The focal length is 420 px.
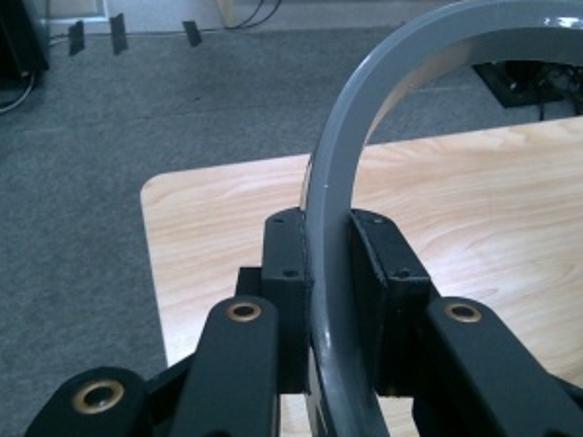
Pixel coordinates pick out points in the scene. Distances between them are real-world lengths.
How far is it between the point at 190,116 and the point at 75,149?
1.151 ft

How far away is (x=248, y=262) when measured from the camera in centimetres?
37.4

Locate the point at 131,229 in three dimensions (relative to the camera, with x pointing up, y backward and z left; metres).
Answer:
(-0.028, -1.097, 0.416)

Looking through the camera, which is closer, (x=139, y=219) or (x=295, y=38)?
(x=139, y=219)

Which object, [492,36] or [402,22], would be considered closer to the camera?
[492,36]

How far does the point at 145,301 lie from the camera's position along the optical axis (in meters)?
1.00

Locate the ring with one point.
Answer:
[383,104]

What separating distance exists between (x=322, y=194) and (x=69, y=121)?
1.35 meters

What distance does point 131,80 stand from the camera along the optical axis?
1.38m

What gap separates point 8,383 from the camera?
868 millimetres

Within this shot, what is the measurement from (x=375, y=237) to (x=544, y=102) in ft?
6.15

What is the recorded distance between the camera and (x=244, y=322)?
0.225ft

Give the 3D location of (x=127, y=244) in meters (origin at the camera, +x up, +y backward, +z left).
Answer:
(-0.067, -1.071, 0.417)

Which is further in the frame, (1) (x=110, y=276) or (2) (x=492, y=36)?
(1) (x=110, y=276)

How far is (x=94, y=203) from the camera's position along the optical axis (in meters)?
1.12

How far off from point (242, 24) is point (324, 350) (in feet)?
5.70

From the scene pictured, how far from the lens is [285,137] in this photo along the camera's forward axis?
1.35m

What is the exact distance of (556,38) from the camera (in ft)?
0.52
